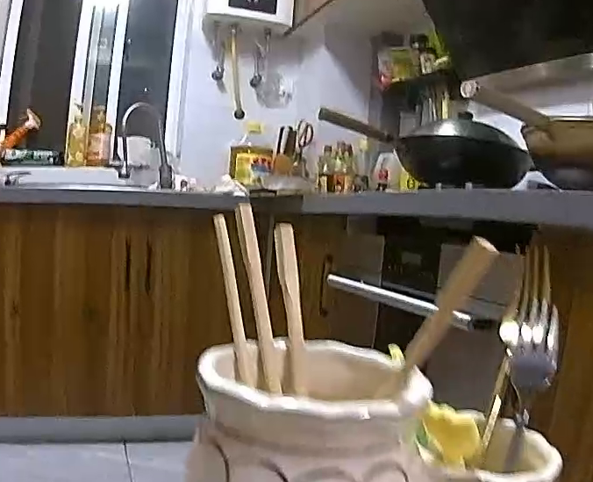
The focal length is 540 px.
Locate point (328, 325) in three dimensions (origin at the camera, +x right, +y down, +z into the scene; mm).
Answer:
(76, 196, 1261)

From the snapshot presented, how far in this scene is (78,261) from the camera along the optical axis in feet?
4.823

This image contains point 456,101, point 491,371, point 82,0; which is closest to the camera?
point 491,371

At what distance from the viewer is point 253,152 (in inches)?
81.45

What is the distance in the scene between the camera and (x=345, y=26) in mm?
2015

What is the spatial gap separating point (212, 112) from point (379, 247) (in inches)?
51.06

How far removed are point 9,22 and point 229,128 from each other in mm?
1069

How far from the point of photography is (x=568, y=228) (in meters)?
0.616

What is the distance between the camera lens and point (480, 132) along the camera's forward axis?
1.197 meters

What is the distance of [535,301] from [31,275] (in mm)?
1442

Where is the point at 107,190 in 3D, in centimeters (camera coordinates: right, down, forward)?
(-53.0, -15.9, 147.7)

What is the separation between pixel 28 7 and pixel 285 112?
47.44 inches

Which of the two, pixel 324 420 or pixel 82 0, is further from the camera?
pixel 82 0

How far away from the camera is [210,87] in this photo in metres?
2.143

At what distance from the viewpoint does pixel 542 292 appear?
28.6 cm

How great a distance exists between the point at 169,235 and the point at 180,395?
495 millimetres

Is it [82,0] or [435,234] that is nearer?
[435,234]

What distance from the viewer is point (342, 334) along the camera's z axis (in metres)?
1.193

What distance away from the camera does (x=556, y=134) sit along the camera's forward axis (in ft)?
2.842

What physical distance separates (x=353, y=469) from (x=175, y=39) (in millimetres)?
2343

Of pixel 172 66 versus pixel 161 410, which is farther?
pixel 172 66

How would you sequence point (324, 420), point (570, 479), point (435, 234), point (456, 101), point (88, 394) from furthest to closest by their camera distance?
point (456, 101) > point (88, 394) > point (435, 234) > point (570, 479) > point (324, 420)

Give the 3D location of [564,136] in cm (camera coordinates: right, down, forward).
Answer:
(46.3, -20.1, 85.3)
